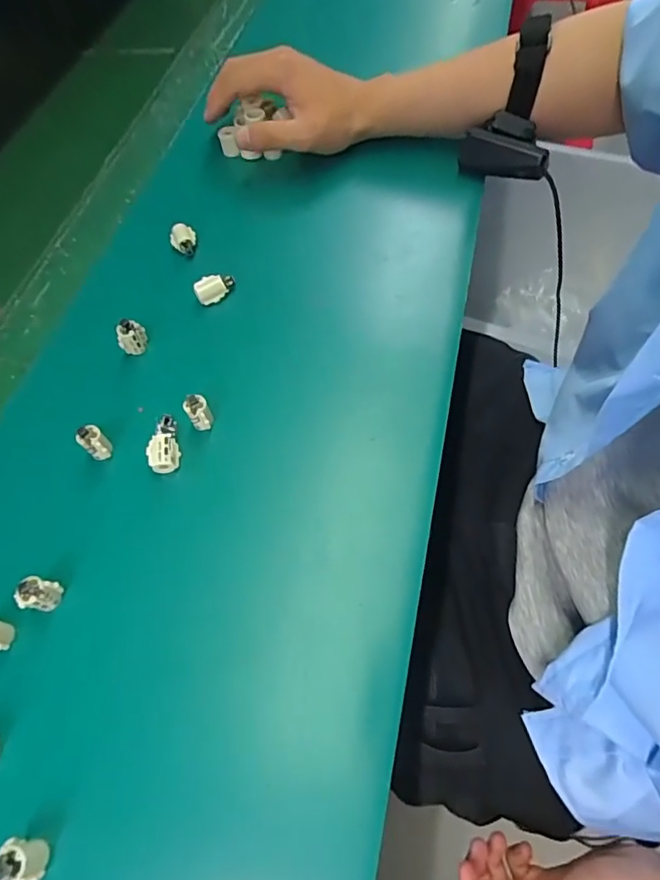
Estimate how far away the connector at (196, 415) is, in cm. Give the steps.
Edges: (190, 394), (205, 431)
Real span ≈ 2.6 cm
Apparent span = sqrt((205 - 190)^2 + (431 - 394)^2) = 40 px
Focal length ≈ 520 px
Distance from the camera = focal length * real span / apparent span = 520 * 2.6 / 40 = 33.8 cm
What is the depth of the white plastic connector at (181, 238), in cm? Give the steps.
Edges: (183, 223), (183, 255)
Real span ≈ 2.7 cm
Apparent span = 255 - 223 = 32 px
Distance from the camera = focal length * real span / apparent span = 520 * 2.7 / 32 = 43.9 cm
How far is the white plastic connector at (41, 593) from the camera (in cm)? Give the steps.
Edges: (13, 594), (64, 593)
Real span ≈ 2.7 cm
Apparent span = sqrt((64 - 13)^2 + (594 - 593)^2) = 51 px
Distance from the camera = focal length * real span / apparent span = 520 * 2.7 / 51 = 27.5 cm
